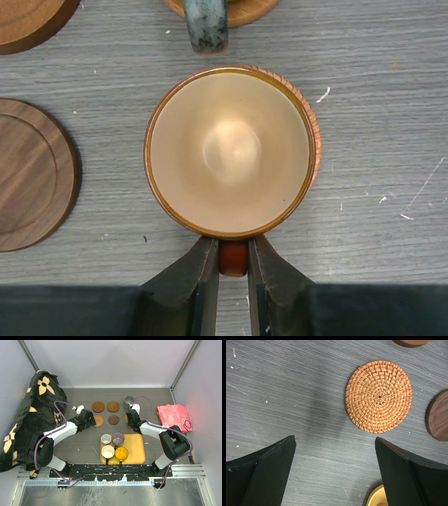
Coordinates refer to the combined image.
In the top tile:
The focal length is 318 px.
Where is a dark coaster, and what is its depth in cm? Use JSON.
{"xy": [25, 173], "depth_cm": 18.2}
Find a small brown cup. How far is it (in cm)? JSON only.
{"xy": [230, 149], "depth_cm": 12.4}
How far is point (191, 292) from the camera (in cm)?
7.3
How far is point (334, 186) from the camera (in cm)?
19.1
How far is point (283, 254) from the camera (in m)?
0.190
